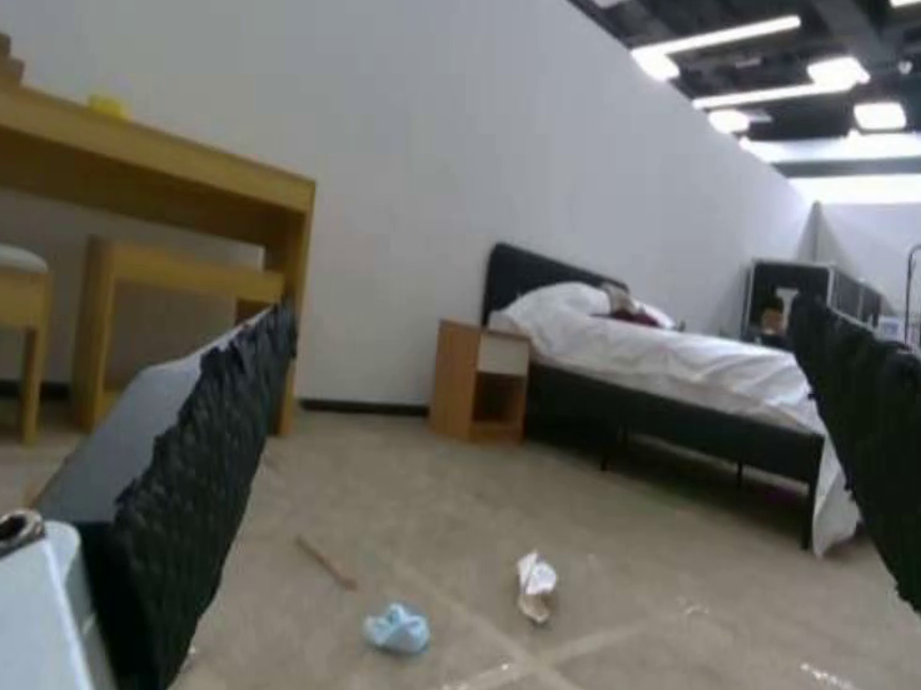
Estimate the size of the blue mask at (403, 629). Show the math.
Actual size ≈ 11.9 cm
Edge pixels: (363, 629), (429, 629)
Size in pixels = 429 − 363 = 66 px
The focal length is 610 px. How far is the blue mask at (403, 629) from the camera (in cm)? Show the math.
Distance = focal length × actual size ÷ size in pixels = 610 × 11.9 ÷ 66 = 110.0 cm
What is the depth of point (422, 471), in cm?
229.7
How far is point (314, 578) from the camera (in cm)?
129.1
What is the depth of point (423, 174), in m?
3.263
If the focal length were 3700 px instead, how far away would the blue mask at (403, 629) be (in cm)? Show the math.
Distance = focal length × actual size ÷ size in pixels = 3700 × 11.9 ÷ 66 = 667.1 cm
